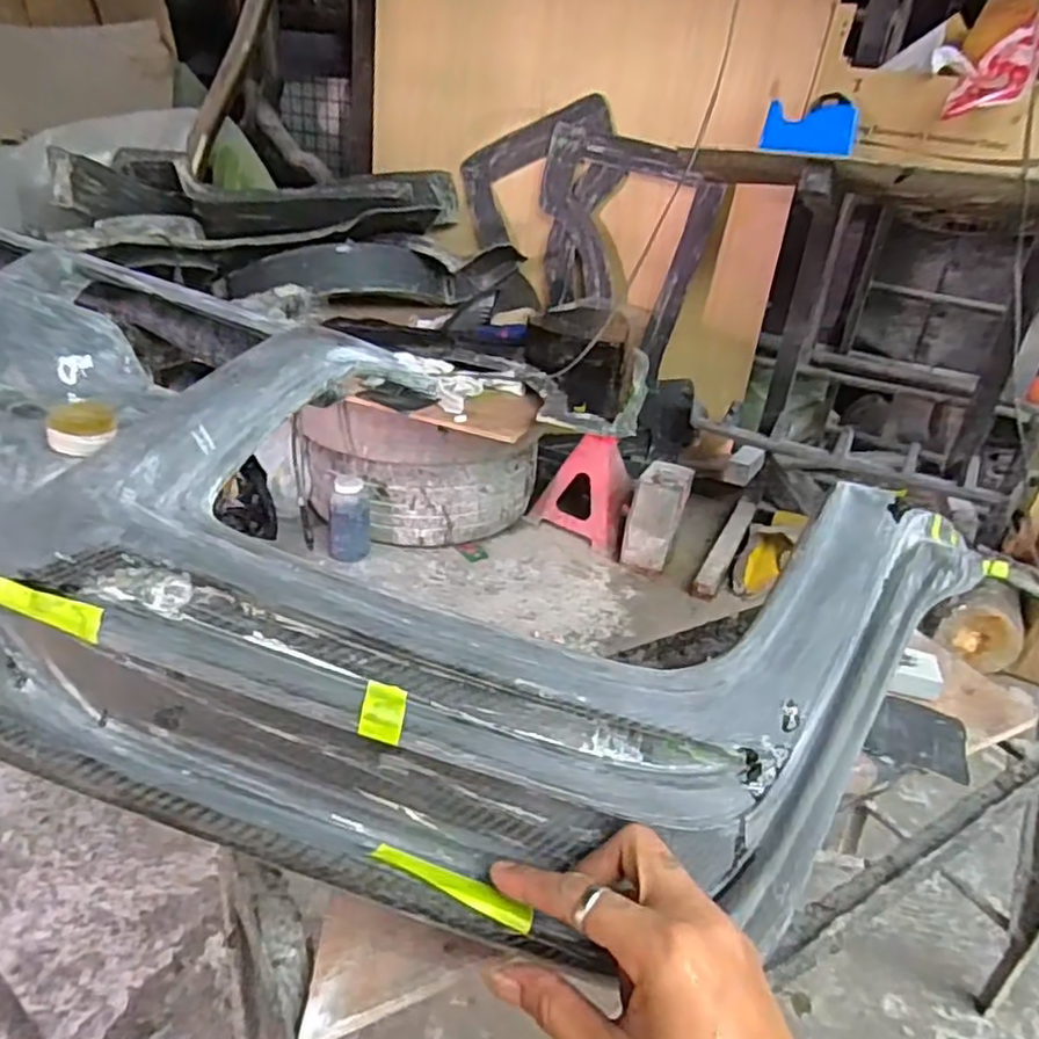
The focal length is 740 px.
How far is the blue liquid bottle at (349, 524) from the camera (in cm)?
168.9
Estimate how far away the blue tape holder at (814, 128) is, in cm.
134.1
